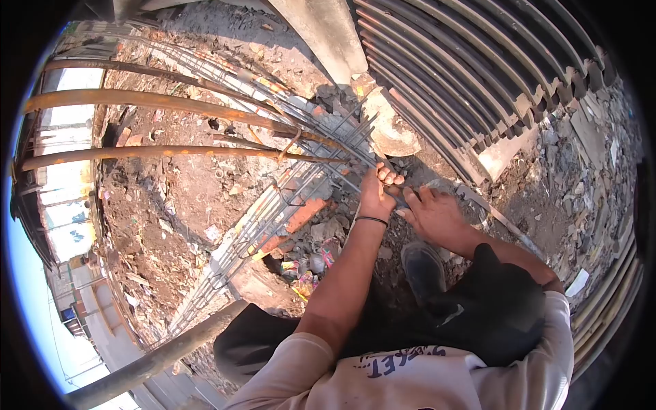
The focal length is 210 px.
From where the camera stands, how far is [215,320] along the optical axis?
622 millimetres

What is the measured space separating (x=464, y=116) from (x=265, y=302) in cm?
89.4

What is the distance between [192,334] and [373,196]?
2.472ft

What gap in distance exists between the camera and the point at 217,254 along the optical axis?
808 mm

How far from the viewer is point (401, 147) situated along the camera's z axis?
549 mm

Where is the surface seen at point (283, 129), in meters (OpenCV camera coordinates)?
(-0.057, -0.097, 0.233)

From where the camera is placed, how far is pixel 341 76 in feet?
1.443

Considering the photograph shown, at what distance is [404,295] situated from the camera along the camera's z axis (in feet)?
1.891

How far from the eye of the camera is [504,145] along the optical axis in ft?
1.208

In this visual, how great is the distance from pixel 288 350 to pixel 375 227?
26.7 centimetres

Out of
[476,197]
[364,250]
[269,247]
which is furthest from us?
[269,247]

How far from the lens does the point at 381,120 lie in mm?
584

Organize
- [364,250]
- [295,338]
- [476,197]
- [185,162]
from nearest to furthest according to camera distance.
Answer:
[295,338], [364,250], [476,197], [185,162]

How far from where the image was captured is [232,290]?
0.815 m

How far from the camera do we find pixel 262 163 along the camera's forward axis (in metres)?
0.772

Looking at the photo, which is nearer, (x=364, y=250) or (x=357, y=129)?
(x=364, y=250)

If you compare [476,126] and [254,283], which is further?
[254,283]

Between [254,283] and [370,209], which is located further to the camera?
[254,283]

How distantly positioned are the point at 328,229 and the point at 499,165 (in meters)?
0.554

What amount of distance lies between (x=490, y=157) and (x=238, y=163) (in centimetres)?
86.1

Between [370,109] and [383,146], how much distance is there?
4.75 inches

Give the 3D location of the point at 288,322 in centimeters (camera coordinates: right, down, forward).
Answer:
(-9.4, 24.8, 41.2)

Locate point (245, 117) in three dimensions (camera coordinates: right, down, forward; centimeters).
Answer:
(-8.3, -8.9, 17.5)
